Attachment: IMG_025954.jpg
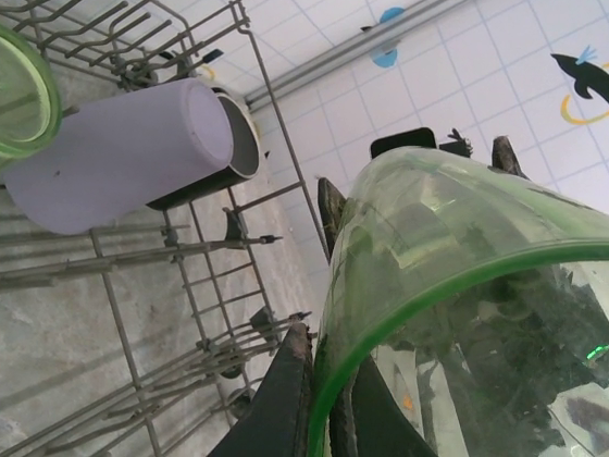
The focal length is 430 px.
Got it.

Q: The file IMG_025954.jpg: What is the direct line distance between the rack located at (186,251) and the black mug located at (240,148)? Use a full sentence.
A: The black mug located at (240,148) lies at a distance from the rack located at (186,251) of about 11.8 cm.
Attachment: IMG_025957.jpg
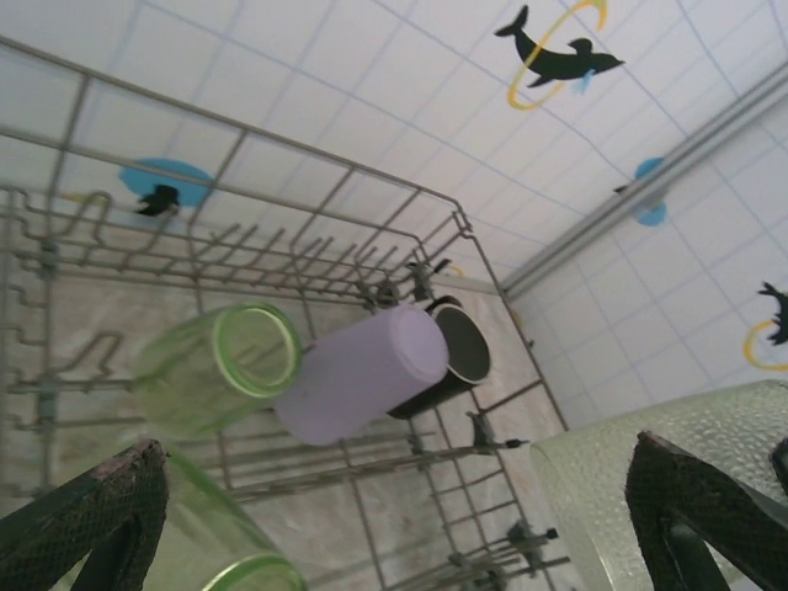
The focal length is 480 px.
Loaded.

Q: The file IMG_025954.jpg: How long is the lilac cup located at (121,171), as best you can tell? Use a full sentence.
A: The maximum extent of the lilac cup located at (121,171) is roughly 14.4 cm.
